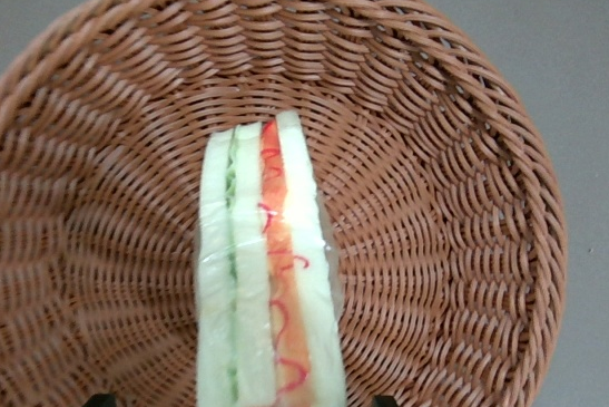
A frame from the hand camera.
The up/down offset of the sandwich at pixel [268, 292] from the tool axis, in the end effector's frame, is 4.3 centimetres up.
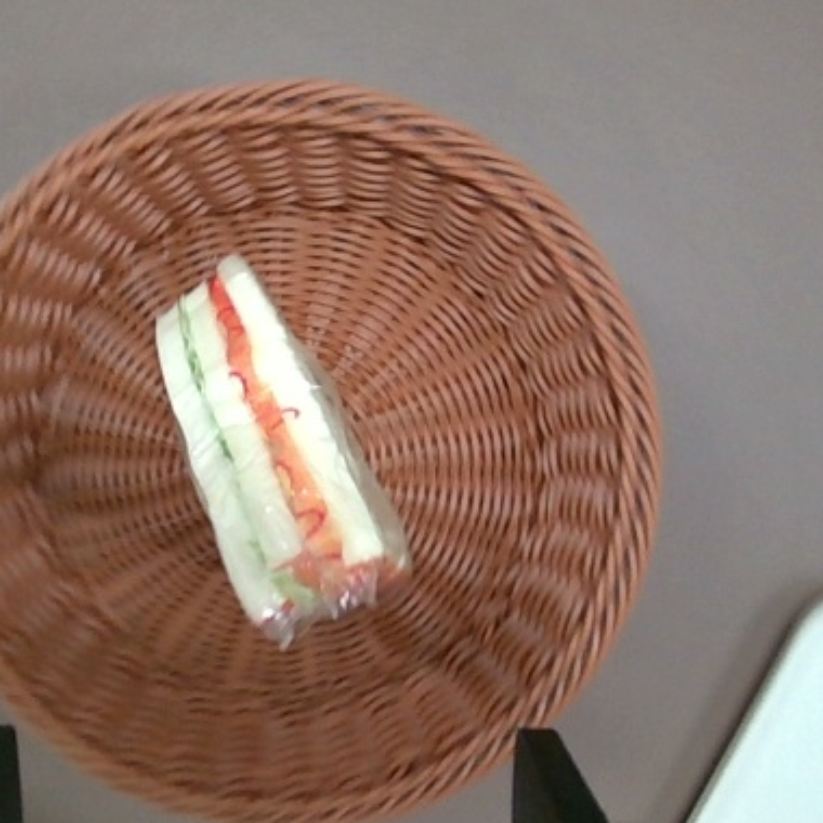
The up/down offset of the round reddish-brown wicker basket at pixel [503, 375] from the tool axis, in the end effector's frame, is 6.0 centimetres up.
